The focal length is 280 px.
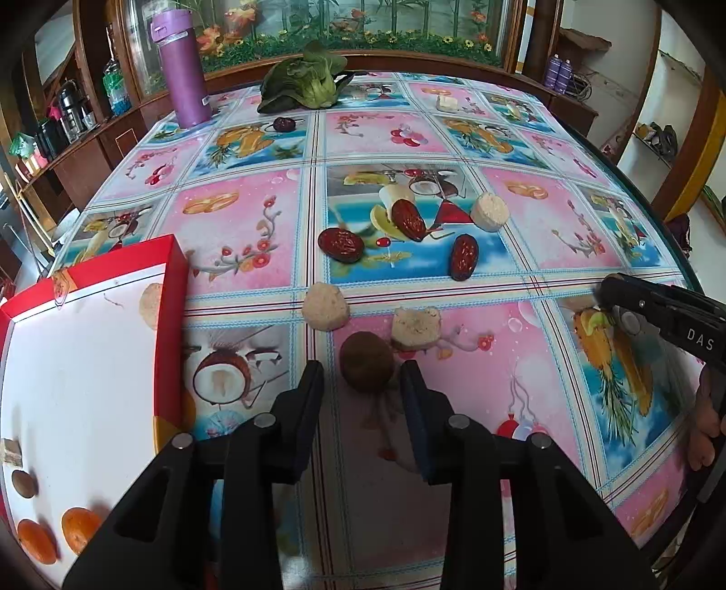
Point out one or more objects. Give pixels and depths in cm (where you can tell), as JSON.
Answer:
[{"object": "red box", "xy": [175, 291], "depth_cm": 13.5}, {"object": "tablecloth", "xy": [254, 218], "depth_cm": 19.0}, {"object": "purple bottle", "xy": [184, 68]}]

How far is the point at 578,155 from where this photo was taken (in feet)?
1.006

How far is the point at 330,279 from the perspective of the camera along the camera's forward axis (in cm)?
16.0

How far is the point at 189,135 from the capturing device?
0.988ft

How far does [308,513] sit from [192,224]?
212 mm

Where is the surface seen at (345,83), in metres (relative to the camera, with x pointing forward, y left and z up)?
(0.326, 0.023, 0.322)

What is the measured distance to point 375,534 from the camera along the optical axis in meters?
0.087

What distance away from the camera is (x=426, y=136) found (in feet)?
0.879

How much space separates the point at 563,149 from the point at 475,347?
41.0cm

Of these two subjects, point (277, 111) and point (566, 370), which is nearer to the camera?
point (566, 370)

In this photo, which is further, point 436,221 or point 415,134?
point 415,134

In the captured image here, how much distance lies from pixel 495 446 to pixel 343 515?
0.240 feet

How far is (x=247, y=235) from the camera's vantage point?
180 mm

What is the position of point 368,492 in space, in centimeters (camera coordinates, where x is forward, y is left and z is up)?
(9.9, -0.4, -8.3)

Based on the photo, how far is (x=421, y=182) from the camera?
21.4 centimetres

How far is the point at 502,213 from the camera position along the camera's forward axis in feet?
0.586

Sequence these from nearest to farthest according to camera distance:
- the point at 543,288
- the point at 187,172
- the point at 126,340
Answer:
the point at 126,340 < the point at 543,288 < the point at 187,172

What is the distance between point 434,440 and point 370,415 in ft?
0.167
